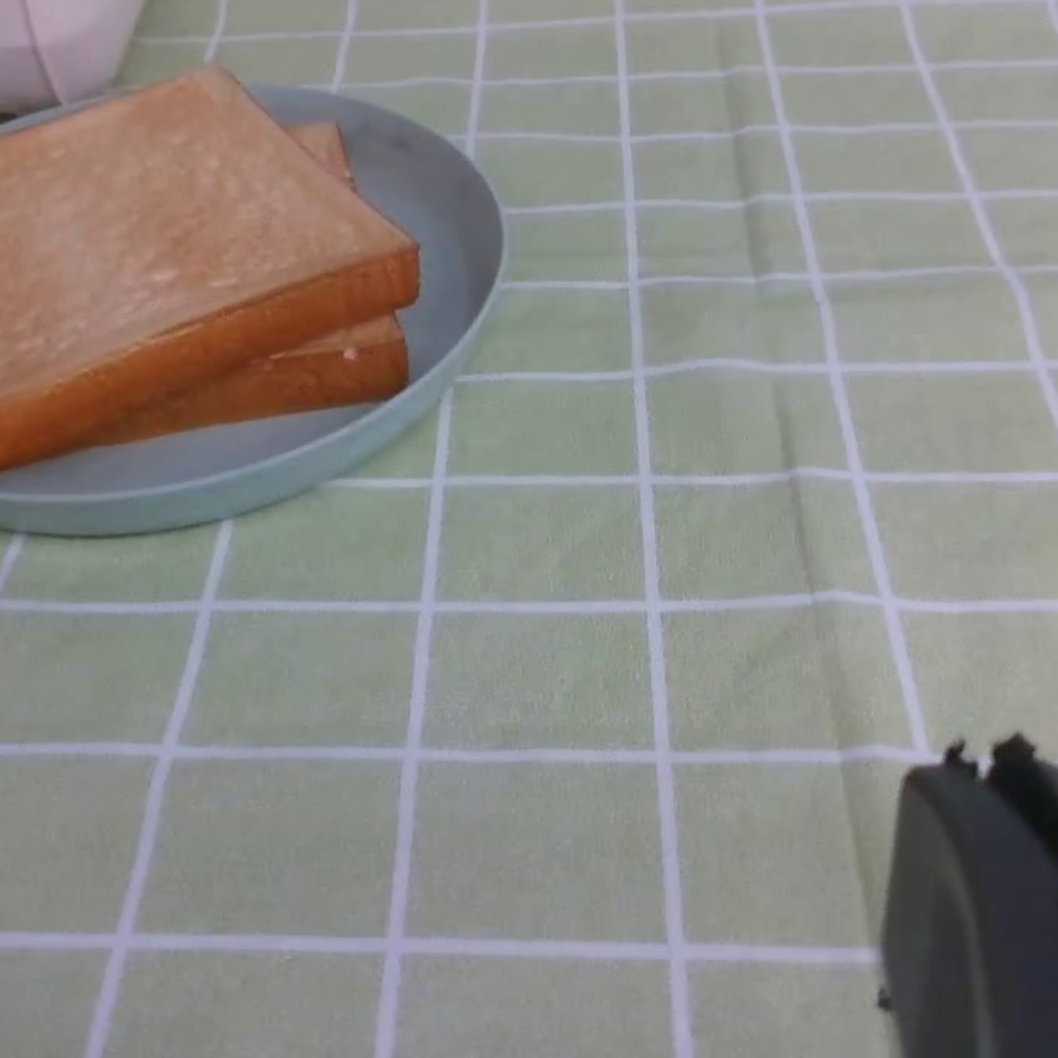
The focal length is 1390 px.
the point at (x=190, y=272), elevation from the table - 4 centimeters.
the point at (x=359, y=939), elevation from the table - 0 centimeters.
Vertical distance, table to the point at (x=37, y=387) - 3 centimeters.
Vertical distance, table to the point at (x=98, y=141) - 4 centimeters.
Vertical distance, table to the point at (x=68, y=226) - 4 centimeters.
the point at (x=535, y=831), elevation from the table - 0 centimeters.
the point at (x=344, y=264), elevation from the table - 4 centimeters.
